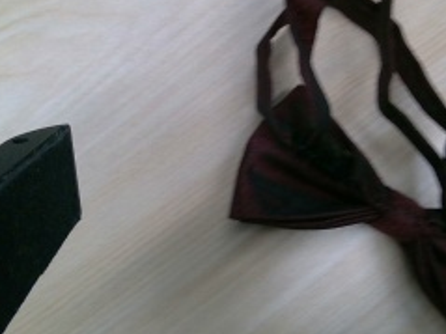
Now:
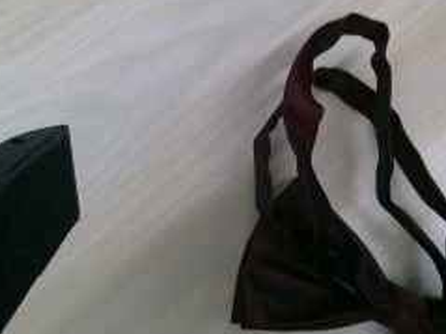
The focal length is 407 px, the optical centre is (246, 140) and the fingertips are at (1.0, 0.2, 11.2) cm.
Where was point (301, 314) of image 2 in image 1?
[299, 211]
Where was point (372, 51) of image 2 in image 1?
out of view
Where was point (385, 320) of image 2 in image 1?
[381, 219]
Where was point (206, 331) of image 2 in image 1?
[203, 236]
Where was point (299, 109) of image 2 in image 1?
[300, 0]
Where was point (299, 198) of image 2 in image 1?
[300, 103]
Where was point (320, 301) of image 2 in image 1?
[318, 203]
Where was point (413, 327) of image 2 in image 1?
[409, 226]
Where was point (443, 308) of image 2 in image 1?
[439, 211]
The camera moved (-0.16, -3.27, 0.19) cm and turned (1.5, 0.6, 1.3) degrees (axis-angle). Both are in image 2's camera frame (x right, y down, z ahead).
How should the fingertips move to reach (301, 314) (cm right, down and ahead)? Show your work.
Match in image 1: (299, 211)
Lens distortion: small
Corrected for the turn = (299, 211) rotated by (-1.5, -0.6, -1.3) degrees = (297, 221)
Shift in y = 221 - 314 = -93 px
Pixels from centre = 221 - 140 = 81 px
Depth = (focal length · move down - pixels from centre · move ahead) / shift = (407 · (-3.27) - 81 · 0.19) / (-93) = (-1330.89 - 15.39) / (-93) = -1346.28 / (-93) = 14.5 cm
Right of the camera = (x - centre x) · depth / focal length = (301 - 246) · 14.5 / 407 = 2.0 cm
Down from the camera = (y - centre y) · depth / focal length = (314 - 140) · 14.5 / 407 = 6.2 cm
From the fingertips = (right, down, depth) - fingertips = (2.0, 6.2, 14.5) - (1.0, 0.2, 11.2) = (1.0, 6.0, 3.3) cm
If I closed now, would that point be between the fingertips? no
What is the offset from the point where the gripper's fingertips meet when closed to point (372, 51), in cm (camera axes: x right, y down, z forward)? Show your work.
Match in image 1: out of view, so can't triangulate
Depth ≈ 17.9 cm
Right of the camera = (x - centre x) · depth / focal length = (372 - 246) · 17.9 / 407 = 5.5 cm
Down from the camera = (y - centre y) · depth / focal length = (51 - 140) · 17.9 / 407 = -3.9 cm
From the fingertips = (right, down, depth) - fingertips = (5.5, -3.9, 17.9) - (1.0, 0.2, 11.2) = (4.5, -4.1, 6.7) cm
If I closed now, would that point be between the fingertips? no
